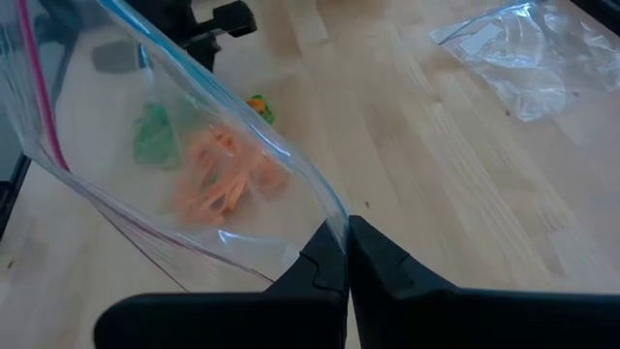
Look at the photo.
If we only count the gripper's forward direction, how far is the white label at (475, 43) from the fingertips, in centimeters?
30.5 centimeters

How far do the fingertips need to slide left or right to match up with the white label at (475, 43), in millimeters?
right: 180 millimeters

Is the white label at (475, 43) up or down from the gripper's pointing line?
up

